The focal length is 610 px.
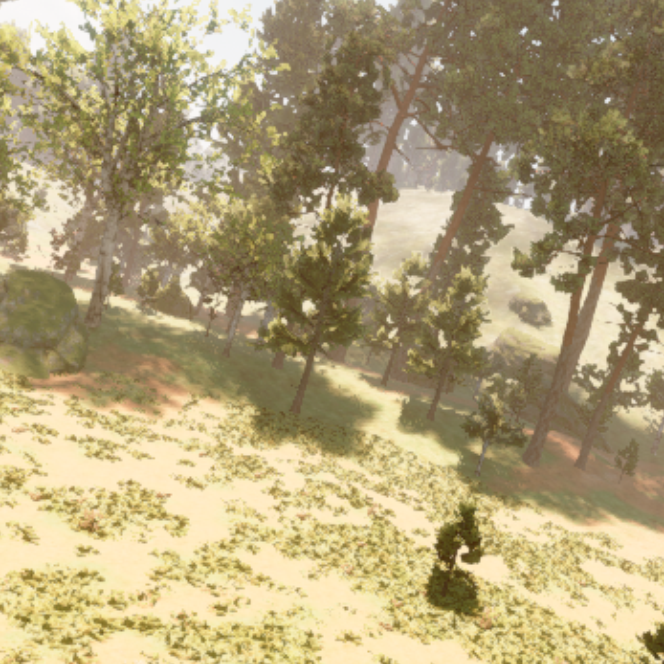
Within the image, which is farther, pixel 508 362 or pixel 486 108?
pixel 508 362

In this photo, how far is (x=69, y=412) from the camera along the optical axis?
30588mm

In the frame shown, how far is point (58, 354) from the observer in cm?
3670

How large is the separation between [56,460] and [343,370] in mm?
32260

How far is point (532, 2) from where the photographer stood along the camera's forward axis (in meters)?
51.8

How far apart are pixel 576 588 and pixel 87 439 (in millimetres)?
22105

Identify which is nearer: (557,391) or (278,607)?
(278,607)

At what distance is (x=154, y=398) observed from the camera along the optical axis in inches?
1431

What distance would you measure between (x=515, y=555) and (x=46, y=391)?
24784 mm

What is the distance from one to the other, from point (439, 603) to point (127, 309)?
3902cm

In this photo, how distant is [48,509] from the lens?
20704mm

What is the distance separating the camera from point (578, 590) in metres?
25.2

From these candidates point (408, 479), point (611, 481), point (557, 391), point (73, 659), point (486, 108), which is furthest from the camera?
point (486, 108)

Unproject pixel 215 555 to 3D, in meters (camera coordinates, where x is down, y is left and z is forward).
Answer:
(7.34, 3.70, 20.42)

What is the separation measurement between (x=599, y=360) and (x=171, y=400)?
2277 inches

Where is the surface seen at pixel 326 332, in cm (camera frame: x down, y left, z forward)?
(3, 16, 3882)

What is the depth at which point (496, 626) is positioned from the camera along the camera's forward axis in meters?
20.4

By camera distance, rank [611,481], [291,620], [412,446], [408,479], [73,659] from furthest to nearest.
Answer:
1. [611,481]
2. [412,446]
3. [408,479]
4. [291,620]
5. [73,659]

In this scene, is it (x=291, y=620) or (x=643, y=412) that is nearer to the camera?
(x=291, y=620)

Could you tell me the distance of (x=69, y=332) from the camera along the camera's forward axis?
124ft

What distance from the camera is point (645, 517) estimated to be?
135ft

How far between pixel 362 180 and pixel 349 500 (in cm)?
2275

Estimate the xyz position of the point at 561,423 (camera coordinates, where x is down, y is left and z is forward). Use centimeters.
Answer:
(876, -2199, 5612)
